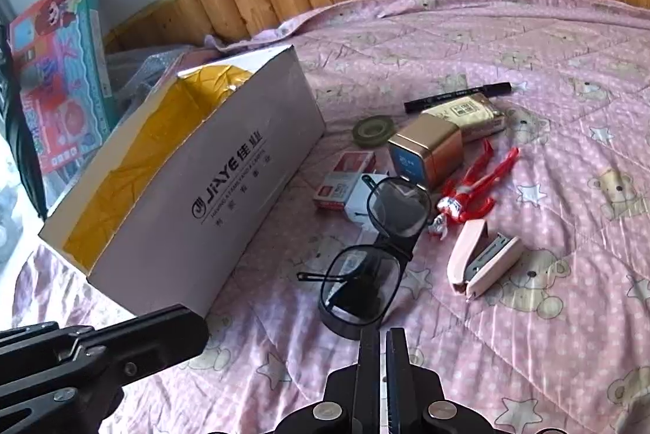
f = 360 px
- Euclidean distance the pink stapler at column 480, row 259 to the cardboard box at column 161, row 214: 25 centimetres
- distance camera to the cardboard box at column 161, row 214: 24 centimetres
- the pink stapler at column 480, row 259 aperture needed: 4 centimetres
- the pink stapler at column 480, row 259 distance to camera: 26 centimetres
